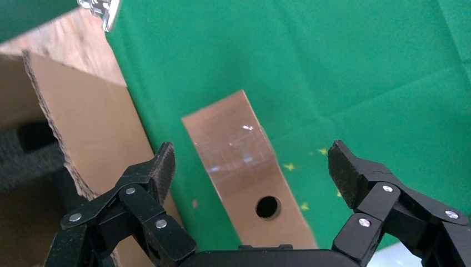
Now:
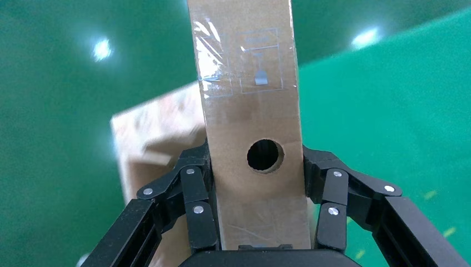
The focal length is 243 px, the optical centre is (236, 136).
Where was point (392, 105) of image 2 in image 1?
[287, 36]
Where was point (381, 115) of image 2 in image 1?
[272, 51]
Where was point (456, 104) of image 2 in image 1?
[362, 30]
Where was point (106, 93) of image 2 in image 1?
out of view
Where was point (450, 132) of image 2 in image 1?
[356, 68]
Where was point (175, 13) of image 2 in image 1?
out of view
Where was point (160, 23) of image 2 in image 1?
out of view
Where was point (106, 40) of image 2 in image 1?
out of view
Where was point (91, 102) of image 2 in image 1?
out of view
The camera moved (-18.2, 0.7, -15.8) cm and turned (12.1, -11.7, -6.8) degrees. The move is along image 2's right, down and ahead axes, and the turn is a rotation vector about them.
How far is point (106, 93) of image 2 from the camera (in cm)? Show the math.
In image 1: out of view, so can't triangulate
Depth by eye ~ 67.0 cm
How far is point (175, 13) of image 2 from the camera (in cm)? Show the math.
In image 1: out of view, so can't triangulate
Depth by eye ~ 66.2 cm
